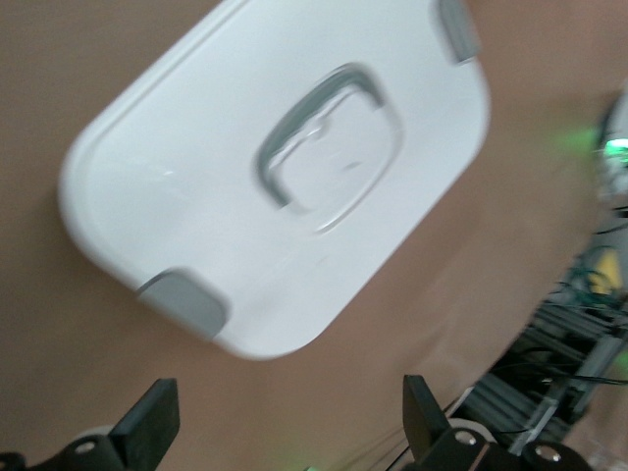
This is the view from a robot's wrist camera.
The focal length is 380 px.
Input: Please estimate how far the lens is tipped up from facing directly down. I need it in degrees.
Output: Around 34°
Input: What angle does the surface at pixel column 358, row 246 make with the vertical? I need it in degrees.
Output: Around 86°
